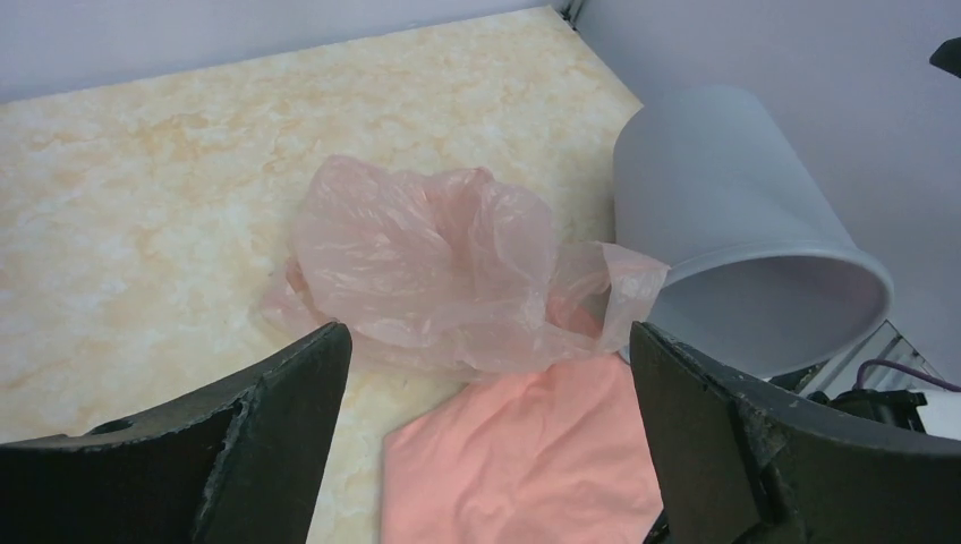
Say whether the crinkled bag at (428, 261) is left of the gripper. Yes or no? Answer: Yes
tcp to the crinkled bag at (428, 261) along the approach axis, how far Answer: Approximately 0.240m
